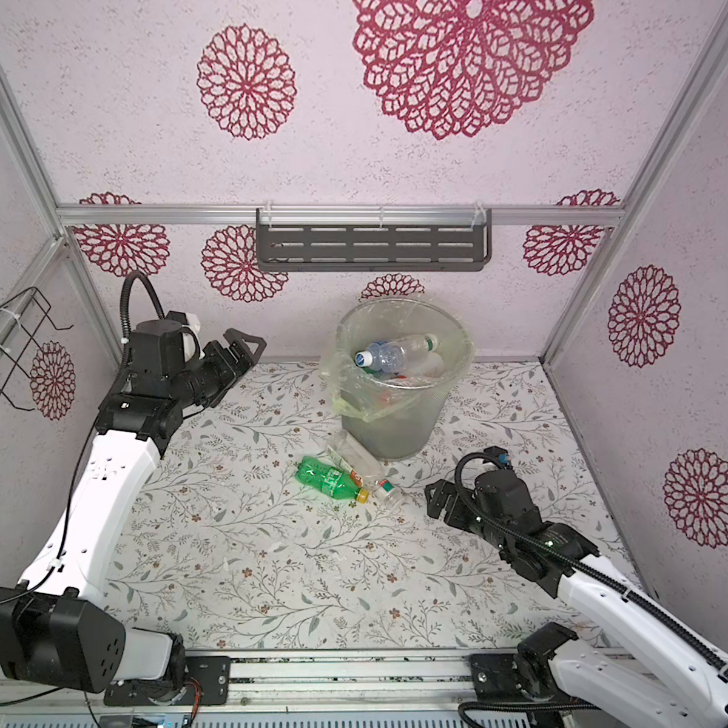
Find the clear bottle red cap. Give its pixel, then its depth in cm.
(426, 366), 93.7 cm
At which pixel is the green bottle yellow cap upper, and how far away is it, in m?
(337, 483), 0.931 m
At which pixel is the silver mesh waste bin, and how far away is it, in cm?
(401, 417), 95.6 cm
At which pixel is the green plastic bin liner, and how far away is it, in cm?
(357, 391), 85.8 cm
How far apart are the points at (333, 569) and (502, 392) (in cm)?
64.2
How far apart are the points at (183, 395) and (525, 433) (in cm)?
83.3
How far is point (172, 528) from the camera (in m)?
0.931
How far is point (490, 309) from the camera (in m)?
1.165
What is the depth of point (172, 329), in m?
0.564
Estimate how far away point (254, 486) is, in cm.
99.7
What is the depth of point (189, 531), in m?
0.925
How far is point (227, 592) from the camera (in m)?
0.847
